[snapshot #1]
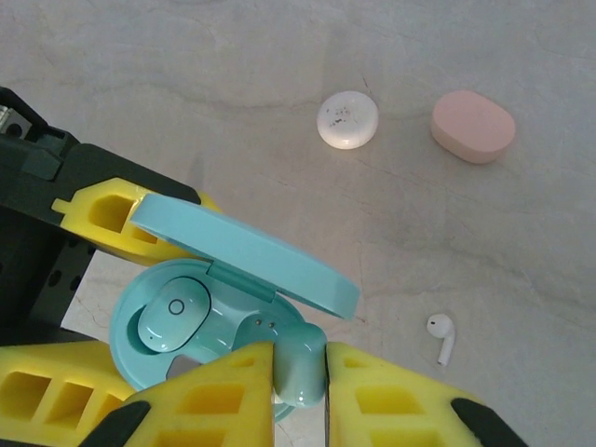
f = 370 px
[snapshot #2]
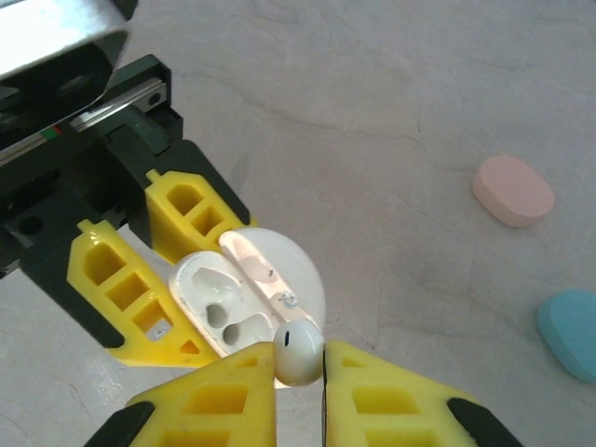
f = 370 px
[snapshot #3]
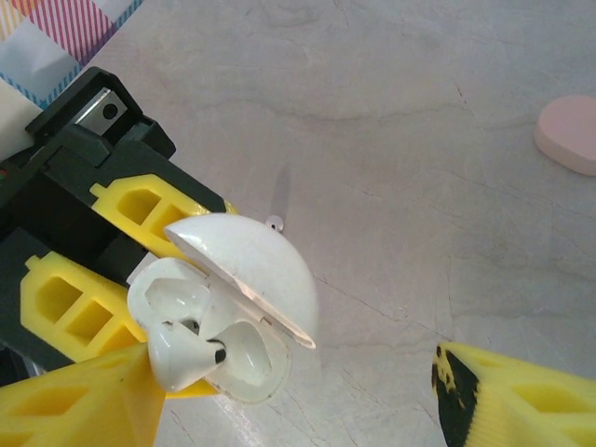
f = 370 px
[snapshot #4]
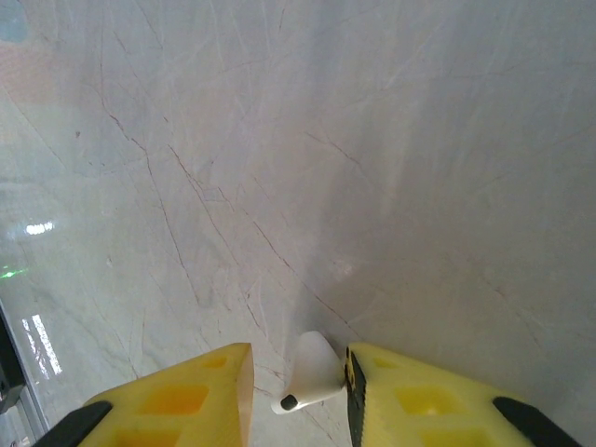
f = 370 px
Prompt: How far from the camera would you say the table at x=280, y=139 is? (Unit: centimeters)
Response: roughly 9.7 cm

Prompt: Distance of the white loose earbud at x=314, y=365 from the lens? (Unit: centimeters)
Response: roughly 9.2 cm

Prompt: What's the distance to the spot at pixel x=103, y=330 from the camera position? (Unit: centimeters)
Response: roughly 18.0 cm

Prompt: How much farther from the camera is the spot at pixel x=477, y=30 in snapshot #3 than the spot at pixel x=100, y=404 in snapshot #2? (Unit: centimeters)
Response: 6.0 cm

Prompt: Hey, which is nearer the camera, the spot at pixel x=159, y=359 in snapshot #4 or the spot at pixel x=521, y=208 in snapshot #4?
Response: the spot at pixel x=521, y=208 in snapshot #4

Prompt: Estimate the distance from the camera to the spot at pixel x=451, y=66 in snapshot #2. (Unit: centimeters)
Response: roughly 36.5 cm

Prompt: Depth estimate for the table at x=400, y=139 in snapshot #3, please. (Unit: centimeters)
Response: roughly 30.8 cm

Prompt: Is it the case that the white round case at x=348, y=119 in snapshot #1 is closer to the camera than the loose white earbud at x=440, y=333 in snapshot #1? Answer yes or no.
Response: no

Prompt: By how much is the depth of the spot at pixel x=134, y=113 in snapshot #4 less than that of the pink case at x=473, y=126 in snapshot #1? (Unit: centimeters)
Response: 12.5 cm

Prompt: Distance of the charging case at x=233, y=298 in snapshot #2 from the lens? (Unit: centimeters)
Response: roughly 11.9 cm

